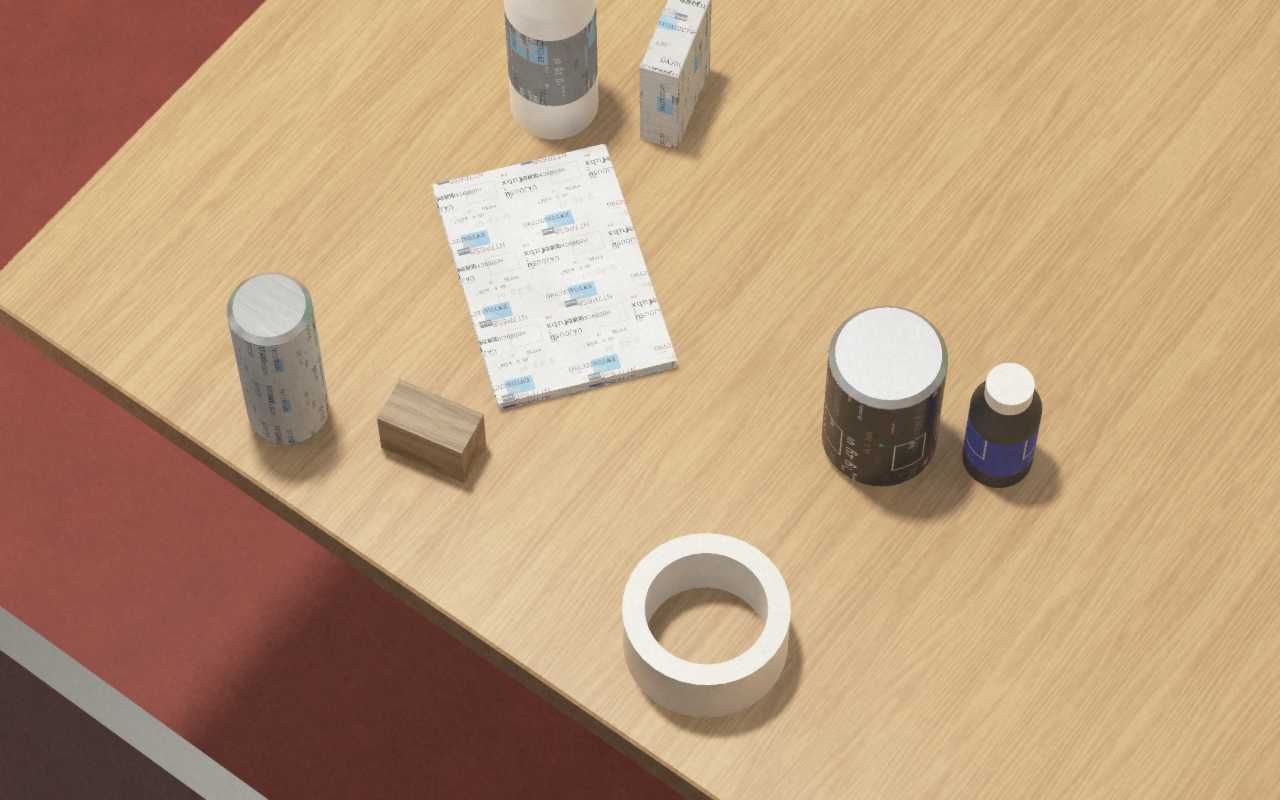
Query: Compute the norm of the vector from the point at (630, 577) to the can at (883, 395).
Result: 0.6ft.
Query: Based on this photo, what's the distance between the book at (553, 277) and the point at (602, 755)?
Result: 2.3ft.
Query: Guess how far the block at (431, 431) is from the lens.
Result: 7.3ft.
